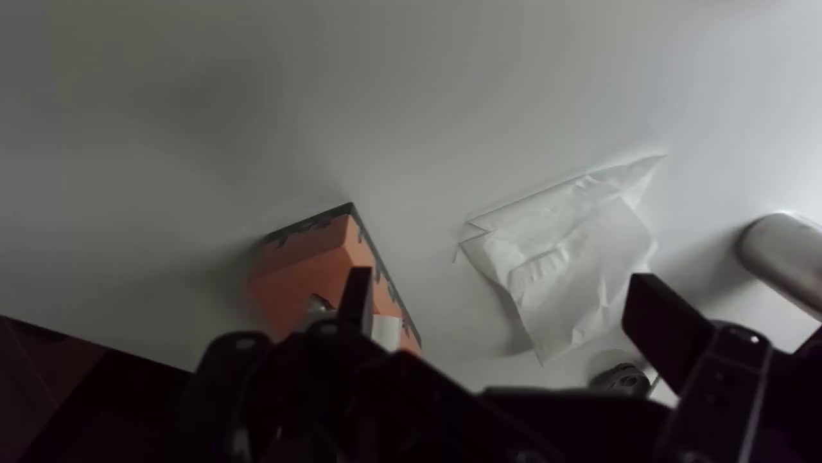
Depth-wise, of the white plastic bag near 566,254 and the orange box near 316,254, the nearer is the orange box.
